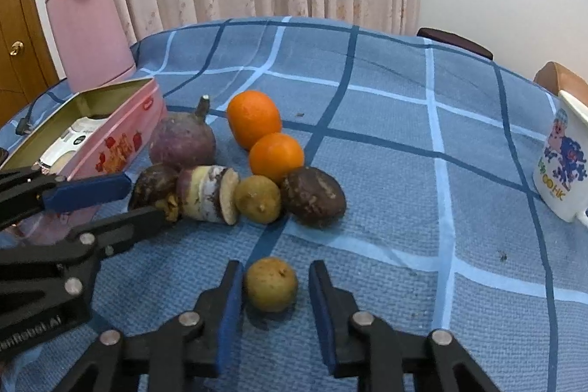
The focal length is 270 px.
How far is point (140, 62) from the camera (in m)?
0.424
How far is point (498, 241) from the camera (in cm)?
13.1
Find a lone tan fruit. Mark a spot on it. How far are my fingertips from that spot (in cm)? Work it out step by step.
Where the fingertips would meet: pixel (276, 275), depth ≈ 12.9 cm
Lone tan fruit: pixel (271, 285), depth ≈ 10.6 cm
Forward = object depth - fingertip depth = 10.6 - 12.9 = -2.3 cm
Right of the fingertips ≈ -0.2 cm
Down from the fingertips ≈ -0.2 cm
Straight-line distance = √(forward² + right² + down²) = √((-2.3)² + (-0.2)² + (-0.2)²) = 2.3 cm
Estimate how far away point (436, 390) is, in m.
0.047
